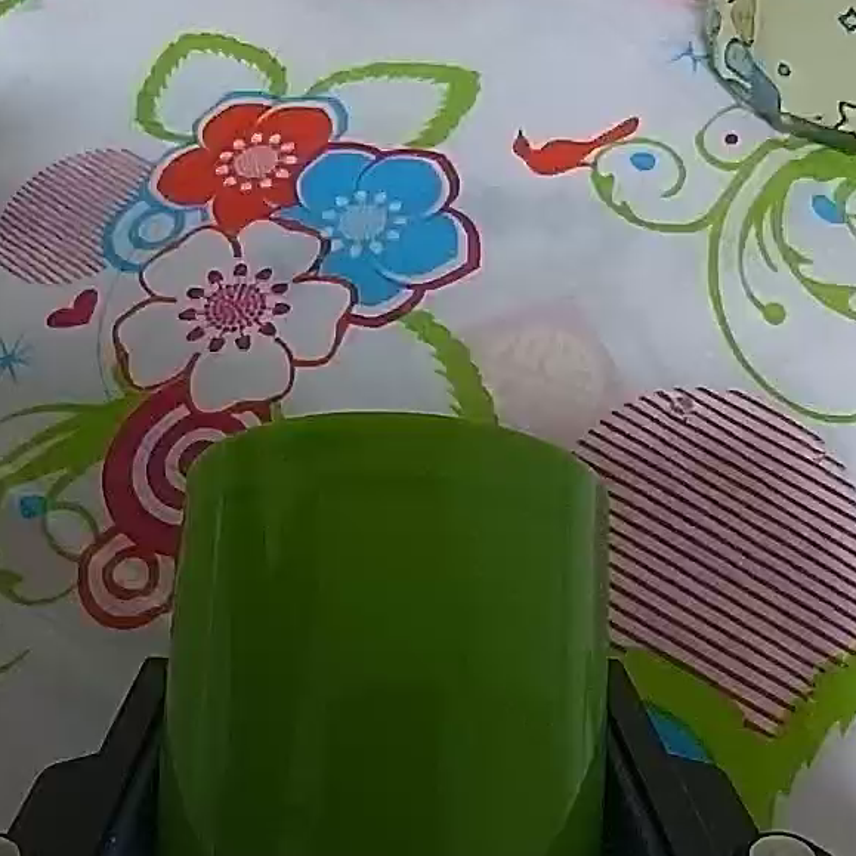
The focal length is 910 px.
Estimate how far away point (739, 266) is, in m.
0.166
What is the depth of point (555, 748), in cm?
8.4
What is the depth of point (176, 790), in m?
0.087
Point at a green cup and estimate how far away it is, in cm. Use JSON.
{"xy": [391, 595], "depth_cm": 8.4}
